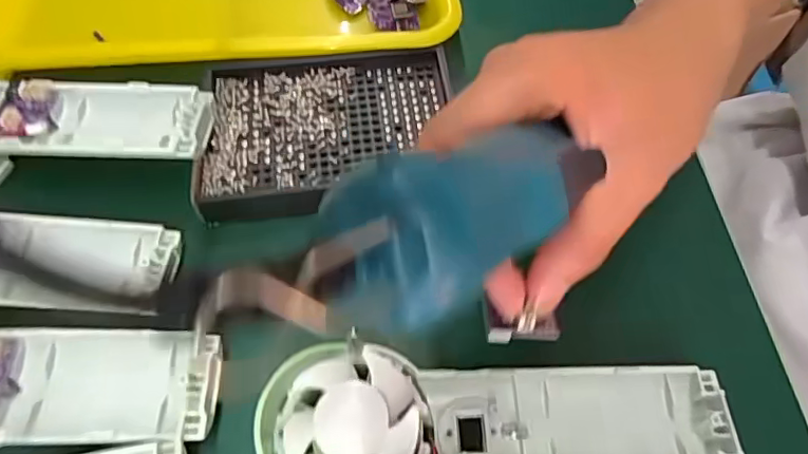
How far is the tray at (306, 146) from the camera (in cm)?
31.8
